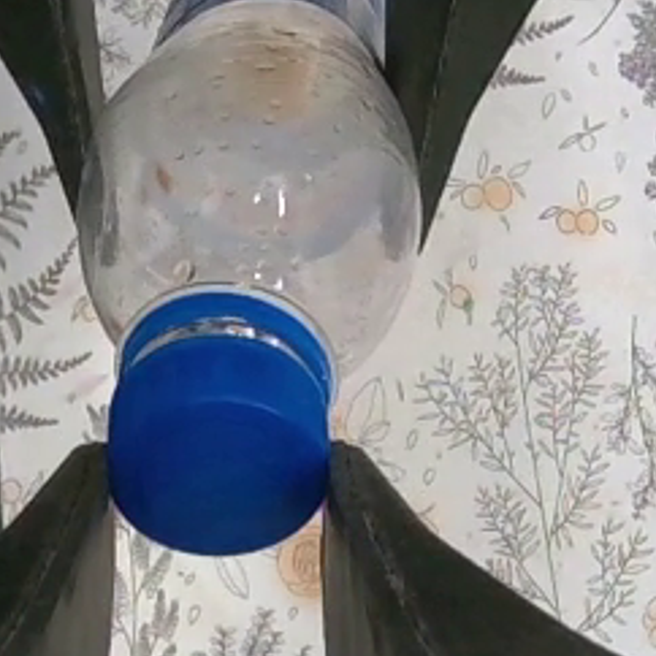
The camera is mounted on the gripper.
<question>Is the gripper opening of 1.2 cm wide enough to fit around the blue cap at [218, 426]? True or false?</question>
<answer>false</answer>
<question>In the camera image, is the bottle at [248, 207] up or down from the blue cap at [218, 426]?</question>
<answer>up</answer>
<question>Does the blue cap at [218, 426] have to shift right or left so it's in the horizontal middle of the photo?</question>
<answer>right</answer>
